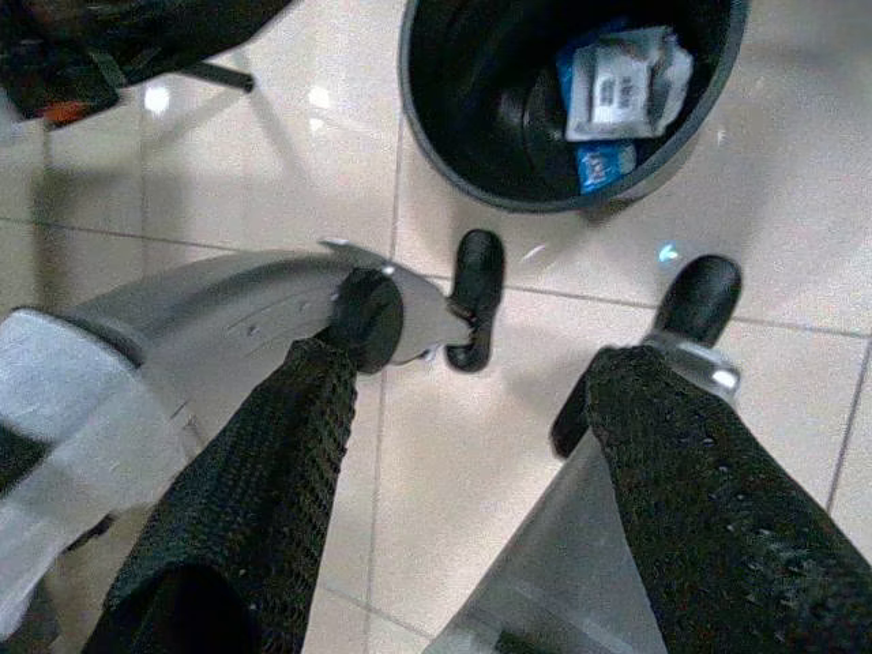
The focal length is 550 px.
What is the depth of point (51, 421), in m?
0.193
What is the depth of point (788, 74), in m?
0.532
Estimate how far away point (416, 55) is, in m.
0.476
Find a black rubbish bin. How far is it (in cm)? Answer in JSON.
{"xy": [483, 105], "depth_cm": 59.5}
